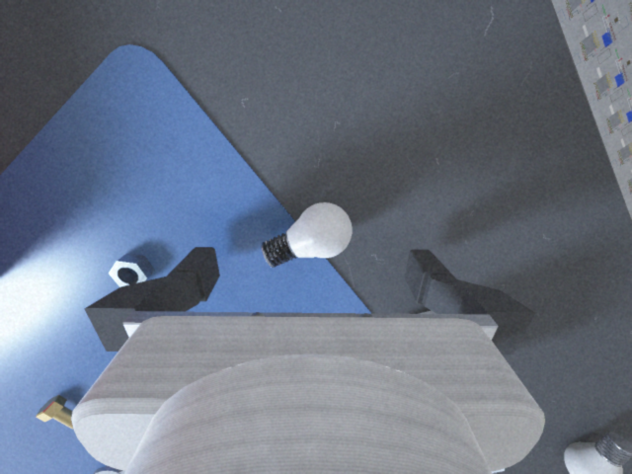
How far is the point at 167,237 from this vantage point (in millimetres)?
137

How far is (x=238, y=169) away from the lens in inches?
4.86

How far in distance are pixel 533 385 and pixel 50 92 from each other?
33.5 centimetres

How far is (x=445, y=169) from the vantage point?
0.420 ft

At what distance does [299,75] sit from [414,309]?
0.142 metres

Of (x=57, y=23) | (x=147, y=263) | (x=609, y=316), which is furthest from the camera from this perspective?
(x=609, y=316)

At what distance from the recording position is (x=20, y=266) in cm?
14.1

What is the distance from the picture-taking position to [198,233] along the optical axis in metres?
0.136

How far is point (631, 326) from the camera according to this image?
178 millimetres

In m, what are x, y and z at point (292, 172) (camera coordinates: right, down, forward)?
(-0.011, -0.031, 0.126)

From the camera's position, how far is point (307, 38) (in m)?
0.104

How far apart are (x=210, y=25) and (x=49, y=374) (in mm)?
232

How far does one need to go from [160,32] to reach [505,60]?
13.8 centimetres

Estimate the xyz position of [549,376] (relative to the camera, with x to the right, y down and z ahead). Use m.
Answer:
(0.173, 0.104, 0.197)

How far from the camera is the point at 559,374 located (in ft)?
0.645

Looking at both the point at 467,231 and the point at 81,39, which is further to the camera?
the point at 467,231

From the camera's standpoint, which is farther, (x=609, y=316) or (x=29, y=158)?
(x=609, y=316)
